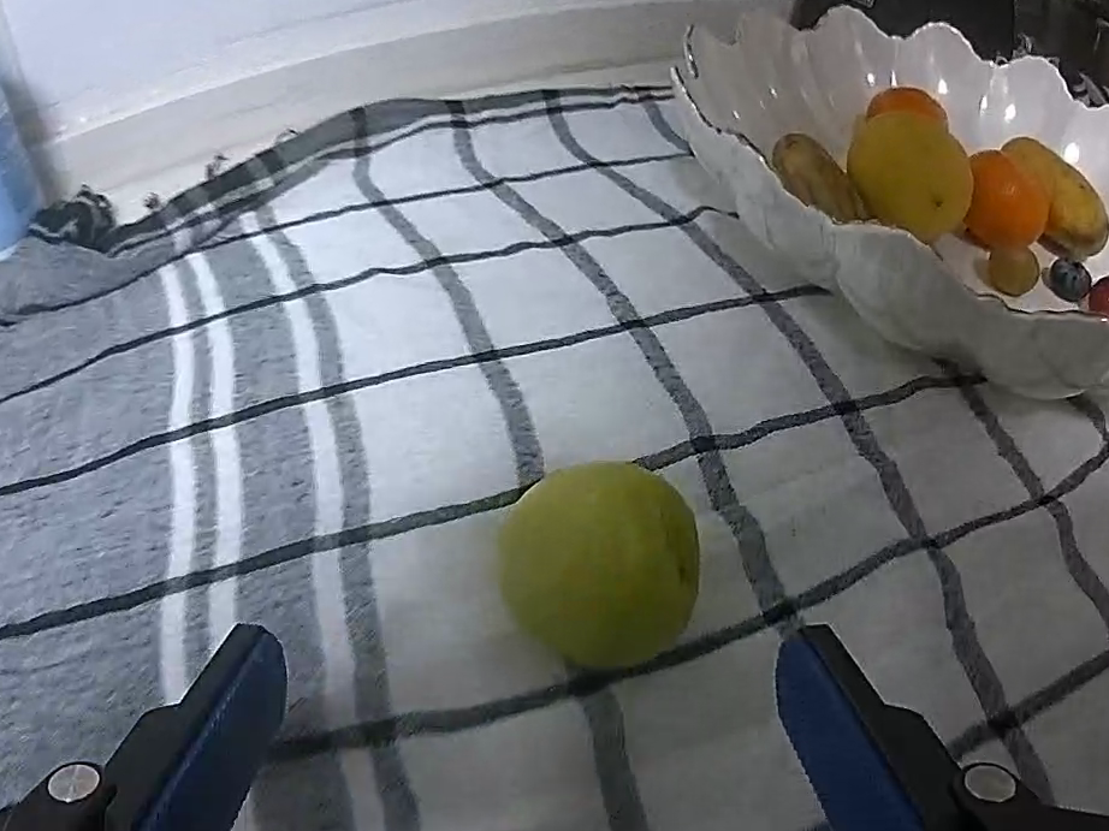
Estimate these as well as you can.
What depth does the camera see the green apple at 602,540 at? 15.5 centimeters
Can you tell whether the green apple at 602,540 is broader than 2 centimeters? yes
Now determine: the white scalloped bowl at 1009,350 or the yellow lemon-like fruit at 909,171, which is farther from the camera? the yellow lemon-like fruit
